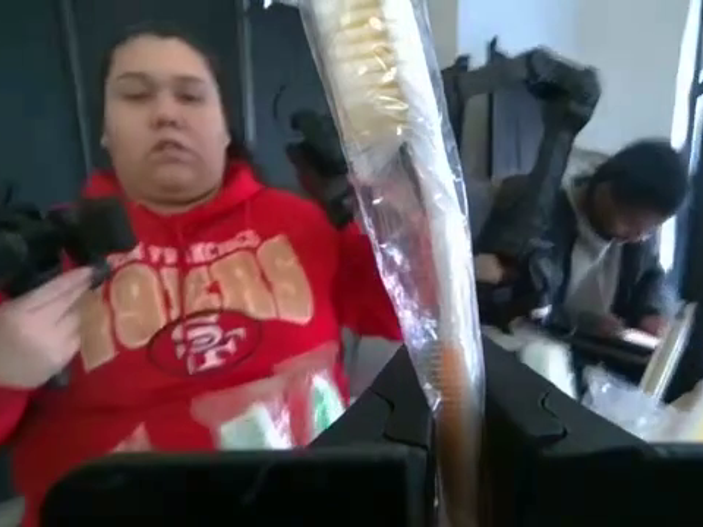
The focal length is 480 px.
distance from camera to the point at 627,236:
0.990 meters
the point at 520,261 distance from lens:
0.700 meters
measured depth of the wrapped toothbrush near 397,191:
0.078 meters
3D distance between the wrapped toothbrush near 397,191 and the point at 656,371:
0.551 meters
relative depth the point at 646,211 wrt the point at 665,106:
-1.597 meters
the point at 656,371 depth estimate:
0.494 meters
